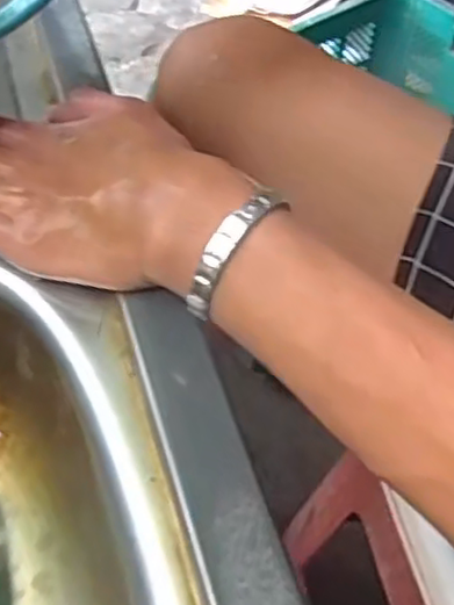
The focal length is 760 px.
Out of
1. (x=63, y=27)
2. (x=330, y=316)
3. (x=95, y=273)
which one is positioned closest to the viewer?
(x=330, y=316)

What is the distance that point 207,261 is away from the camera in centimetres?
30.5

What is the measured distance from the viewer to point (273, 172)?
46.4 cm

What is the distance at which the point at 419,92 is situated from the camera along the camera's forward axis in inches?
50.45

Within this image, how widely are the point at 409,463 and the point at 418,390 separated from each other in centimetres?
2.4

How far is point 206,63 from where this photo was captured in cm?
45.9

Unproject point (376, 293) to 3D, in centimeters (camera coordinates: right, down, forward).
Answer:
(5.4, -0.5, 28.7)

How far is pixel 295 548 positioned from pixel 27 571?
0.408 meters

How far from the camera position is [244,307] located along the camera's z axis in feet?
0.993

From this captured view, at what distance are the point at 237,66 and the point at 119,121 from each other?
0.399 feet

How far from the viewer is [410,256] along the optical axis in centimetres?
46.1

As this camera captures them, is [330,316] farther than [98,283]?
No

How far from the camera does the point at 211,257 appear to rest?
305 millimetres

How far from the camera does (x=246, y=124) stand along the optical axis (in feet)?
1.505

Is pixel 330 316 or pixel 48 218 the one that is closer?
pixel 330 316

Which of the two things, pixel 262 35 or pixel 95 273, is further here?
pixel 262 35

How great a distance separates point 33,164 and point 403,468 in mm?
210

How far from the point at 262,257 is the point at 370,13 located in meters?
1.005

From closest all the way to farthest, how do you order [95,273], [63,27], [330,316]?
[330,316] → [95,273] → [63,27]

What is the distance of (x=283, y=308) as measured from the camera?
0.294 meters

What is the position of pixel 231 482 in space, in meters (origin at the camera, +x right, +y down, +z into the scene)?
(0.001, 0.068, 0.310)

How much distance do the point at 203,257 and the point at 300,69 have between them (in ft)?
0.684

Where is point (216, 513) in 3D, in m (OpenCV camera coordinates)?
(-0.005, 0.076, 0.298)
